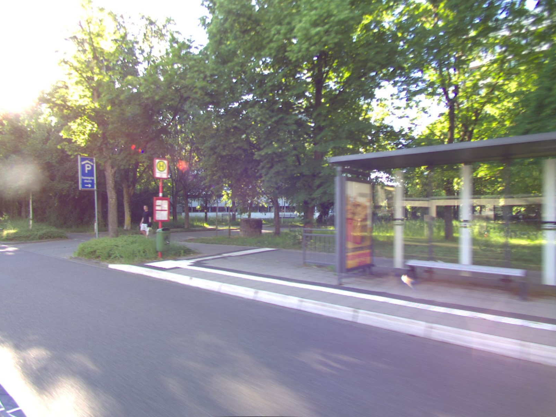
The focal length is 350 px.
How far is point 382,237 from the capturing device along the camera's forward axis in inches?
741

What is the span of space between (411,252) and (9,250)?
1784 centimetres

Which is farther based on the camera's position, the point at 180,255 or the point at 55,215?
the point at 55,215

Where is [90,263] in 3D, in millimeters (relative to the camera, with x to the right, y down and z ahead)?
(-6085, 1733, 10962)

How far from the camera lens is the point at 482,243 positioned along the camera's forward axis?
1499 cm

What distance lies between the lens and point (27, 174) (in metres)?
18.7

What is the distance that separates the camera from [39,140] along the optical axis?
2060cm

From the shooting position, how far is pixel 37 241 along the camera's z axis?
18429 mm

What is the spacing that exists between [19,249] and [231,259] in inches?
500

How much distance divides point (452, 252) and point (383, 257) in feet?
8.94

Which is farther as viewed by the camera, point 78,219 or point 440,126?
point 78,219

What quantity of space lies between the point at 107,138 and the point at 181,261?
7206mm

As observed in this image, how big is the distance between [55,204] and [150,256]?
82.5ft

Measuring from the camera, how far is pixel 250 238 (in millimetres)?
18139

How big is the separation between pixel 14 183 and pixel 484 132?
30410 mm

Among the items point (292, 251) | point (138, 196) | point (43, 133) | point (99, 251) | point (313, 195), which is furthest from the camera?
point (138, 196)

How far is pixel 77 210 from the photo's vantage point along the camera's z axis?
28869mm

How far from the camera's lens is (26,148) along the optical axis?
19.7 meters

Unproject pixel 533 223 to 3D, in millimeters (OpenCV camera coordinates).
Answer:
(22065, 1295, 31128)

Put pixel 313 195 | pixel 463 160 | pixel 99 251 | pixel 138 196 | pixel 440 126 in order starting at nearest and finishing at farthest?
1. pixel 463 160
2. pixel 99 251
3. pixel 313 195
4. pixel 440 126
5. pixel 138 196

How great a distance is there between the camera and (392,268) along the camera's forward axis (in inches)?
346

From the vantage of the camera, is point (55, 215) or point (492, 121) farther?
point (55, 215)

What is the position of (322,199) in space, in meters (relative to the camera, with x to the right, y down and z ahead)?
(1.66, -0.33, 13.11)
